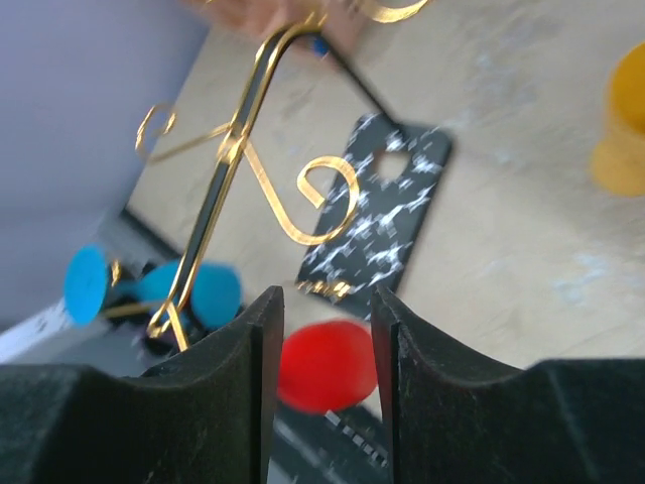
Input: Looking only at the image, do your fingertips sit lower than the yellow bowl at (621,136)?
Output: Yes
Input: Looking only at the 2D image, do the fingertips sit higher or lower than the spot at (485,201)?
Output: Lower
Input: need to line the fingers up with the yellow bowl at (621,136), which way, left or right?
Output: Right
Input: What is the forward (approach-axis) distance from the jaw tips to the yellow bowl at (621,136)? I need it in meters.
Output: Roughly 0.180 m
